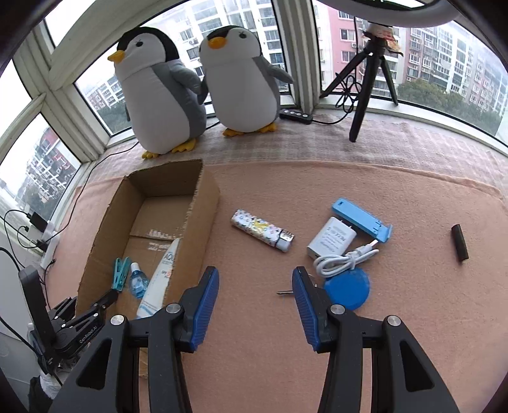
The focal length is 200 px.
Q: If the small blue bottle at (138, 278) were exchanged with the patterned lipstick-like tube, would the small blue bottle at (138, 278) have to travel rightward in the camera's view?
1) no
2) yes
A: 2
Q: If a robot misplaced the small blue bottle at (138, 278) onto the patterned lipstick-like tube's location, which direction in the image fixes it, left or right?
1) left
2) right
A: 1
